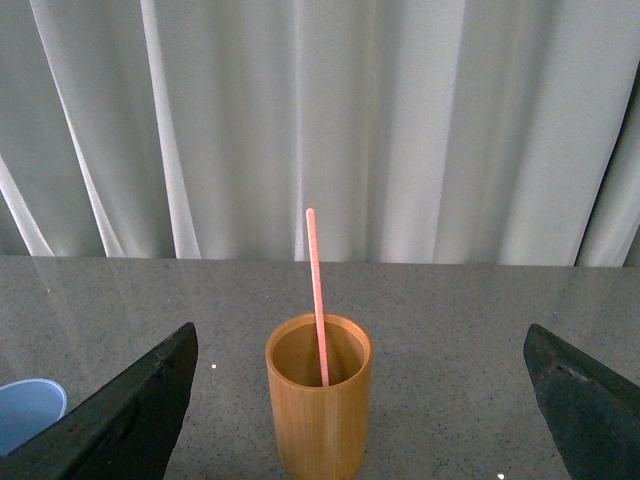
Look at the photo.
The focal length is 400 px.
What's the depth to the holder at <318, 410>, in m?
Approximately 0.283 m
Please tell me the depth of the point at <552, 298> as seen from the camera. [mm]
Approximately 568 mm
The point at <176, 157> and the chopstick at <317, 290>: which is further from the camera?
The point at <176, 157>
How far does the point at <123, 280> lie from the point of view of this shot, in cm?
Approximately 62.1 cm
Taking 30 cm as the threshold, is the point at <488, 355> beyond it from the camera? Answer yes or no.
Yes
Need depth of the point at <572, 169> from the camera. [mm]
Approximately 561 mm
